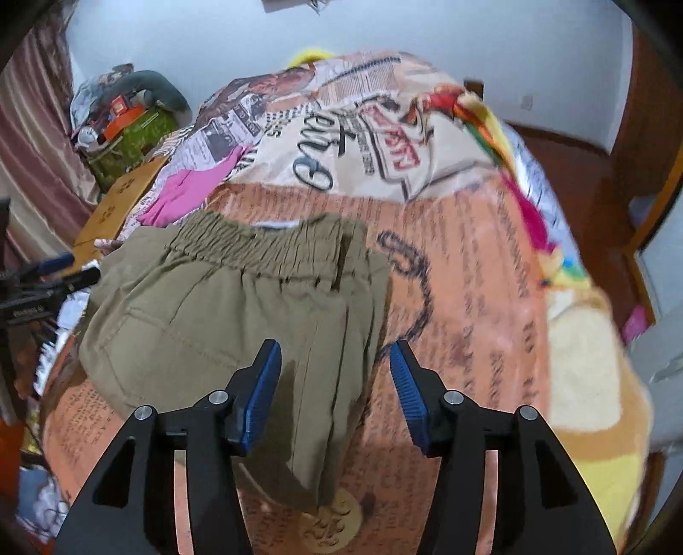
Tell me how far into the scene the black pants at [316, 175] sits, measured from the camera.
not visible
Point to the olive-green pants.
[239, 308]
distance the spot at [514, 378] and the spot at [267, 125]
678 mm
